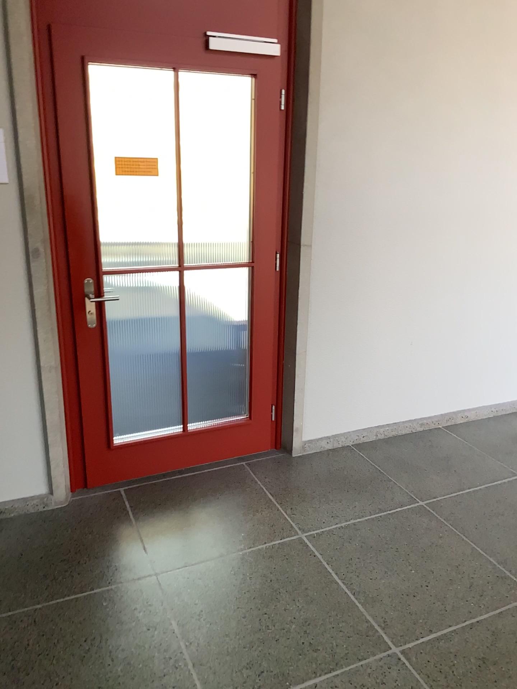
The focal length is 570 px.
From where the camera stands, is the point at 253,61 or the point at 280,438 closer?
the point at 253,61

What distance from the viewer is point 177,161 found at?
2625 millimetres

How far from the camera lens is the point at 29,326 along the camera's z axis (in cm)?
252

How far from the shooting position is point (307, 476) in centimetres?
308

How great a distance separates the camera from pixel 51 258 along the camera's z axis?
2.53 m

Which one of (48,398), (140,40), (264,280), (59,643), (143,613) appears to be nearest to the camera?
(59,643)

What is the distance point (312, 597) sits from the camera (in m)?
2.21

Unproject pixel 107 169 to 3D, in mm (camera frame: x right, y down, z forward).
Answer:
(-656, -734, 2514)

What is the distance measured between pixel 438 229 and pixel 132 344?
1849 mm

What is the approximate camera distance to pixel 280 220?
9.58 feet

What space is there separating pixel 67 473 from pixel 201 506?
0.67 metres

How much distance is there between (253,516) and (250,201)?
153cm

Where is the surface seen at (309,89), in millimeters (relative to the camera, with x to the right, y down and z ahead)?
(248, -1178, 2723)

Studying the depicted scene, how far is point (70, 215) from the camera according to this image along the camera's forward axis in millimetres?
2525

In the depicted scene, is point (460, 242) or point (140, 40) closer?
point (140, 40)

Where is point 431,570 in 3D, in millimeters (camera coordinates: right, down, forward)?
(717, 967, 2373)

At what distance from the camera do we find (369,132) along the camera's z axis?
294 centimetres

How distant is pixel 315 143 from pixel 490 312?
165cm

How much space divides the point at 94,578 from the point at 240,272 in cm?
155

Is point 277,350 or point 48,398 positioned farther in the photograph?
point 277,350

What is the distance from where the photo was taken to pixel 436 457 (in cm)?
328

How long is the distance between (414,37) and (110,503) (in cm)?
277

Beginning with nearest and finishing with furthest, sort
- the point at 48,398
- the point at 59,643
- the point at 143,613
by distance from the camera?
the point at 59,643
the point at 143,613
the point at 48,398
